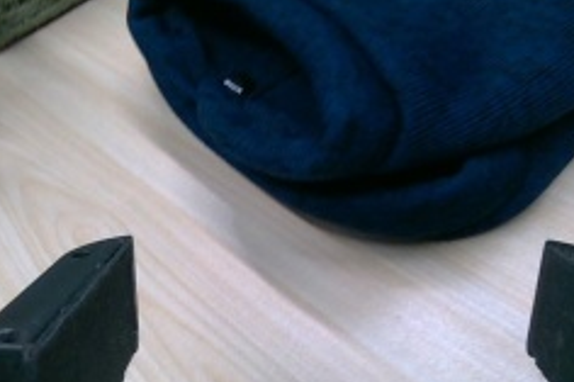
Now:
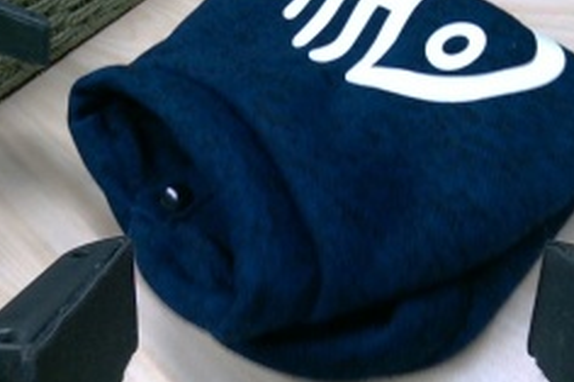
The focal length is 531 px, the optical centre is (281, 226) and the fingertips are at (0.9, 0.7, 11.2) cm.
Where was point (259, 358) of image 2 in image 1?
[330, 213]
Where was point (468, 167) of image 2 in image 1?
[531, 38]
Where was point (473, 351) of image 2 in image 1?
[526, 217]
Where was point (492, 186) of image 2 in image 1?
[556, 51]
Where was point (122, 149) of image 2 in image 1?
[184, 44]
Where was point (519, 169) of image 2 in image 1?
out of view
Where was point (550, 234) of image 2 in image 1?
out of view
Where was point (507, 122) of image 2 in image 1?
[566, 1]
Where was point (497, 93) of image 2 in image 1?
out of view
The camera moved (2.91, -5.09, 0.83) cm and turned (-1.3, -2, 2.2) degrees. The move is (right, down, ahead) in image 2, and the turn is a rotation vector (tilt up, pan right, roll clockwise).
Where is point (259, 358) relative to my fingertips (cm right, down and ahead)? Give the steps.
Match in image 1: (330, 213)
Lens distortion: small
Corrected for the turn = (330, 213) rotated by (1.3, 2, -2.2) degrees = (348, 199)
Disparity in y = 199 − 358 = -159 px
Pixels from centre = 199 − 226 = -27 px
Depth = (focal length × move down − pixels from centre × move ahead) / disparity = (531 × (-5.09) − (-27) × 0.83) / (-159) = (-2702.79 − (-22.41)) / (-159) = -2680.38 / (-159) = 16.9 cm
Right of the camera = (x − centre x) × depth / focal length = (259 − 281) × 16.9 / 531 = -0.7 cm
Down from the camera = (y − centre y) × depth / focal length = (358 − 226) × 16.9 / 531 = 4.2 cm
Offset = (right, down, depth) − fingertips = (-0.7, 4.2, 16.9) − (0.9, 0.7, 11.2) = (-1.6, 3.5, 5.7) cm
Between the fingers? no
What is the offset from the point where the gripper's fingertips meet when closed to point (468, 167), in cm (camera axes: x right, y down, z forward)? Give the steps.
Match in image 1: (531, 38)
Lens distortion: small
Corrected for the turn = (531, 38) rotated by (1.3, 2, -2.2) degrees = (548, 11)
Disparity in y = 11 − 167 = -156 px
Pixels from centre = 11 − 226 = -215 px
Depth = (focal length × move down − pixels from centre × move ahead) / disparity = (531 × (-5.09) − (-215) × 0.83) / (-156) = (-2702.79 − (-178.45)) / (-156) = -2524.34 / (-156) = 16.2 cm
Right of the camera = (x − centre x) × depth / focal length = (468 − 281) × 16.2 / 531 = 5.7 cm
Down from the camera = (y − centre y) × depth / focal length = (167 − 226) × 16.2 / 531 = -1.8 cm
Offset = (right, down, depth) − fingertips = (5.7, -1.8, 16.2) − (0.9, 0.7, 11.2) = (4.8, -2.5, 5.0) cm
Between the fingers? no
